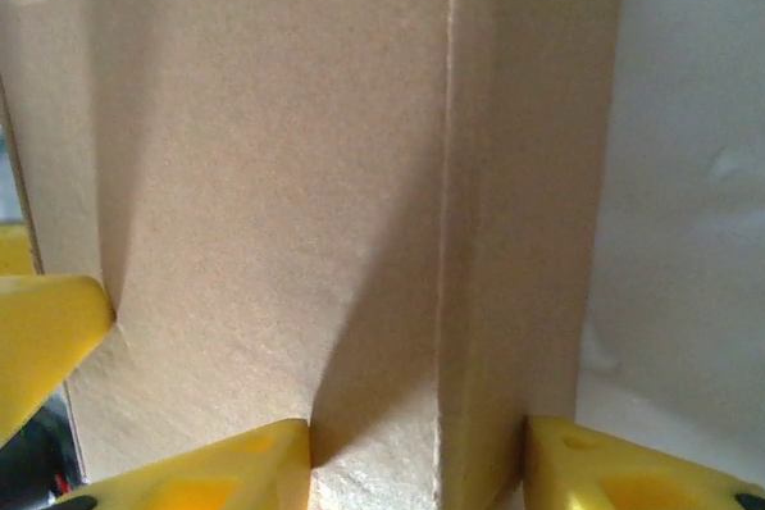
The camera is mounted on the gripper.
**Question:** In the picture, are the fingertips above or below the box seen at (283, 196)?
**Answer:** Below

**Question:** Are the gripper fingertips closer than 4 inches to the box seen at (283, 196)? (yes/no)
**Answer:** Yes

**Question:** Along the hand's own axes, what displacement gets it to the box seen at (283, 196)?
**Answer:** 0.8 inches to the left; 1.8 inches up; 0.3 inches forward

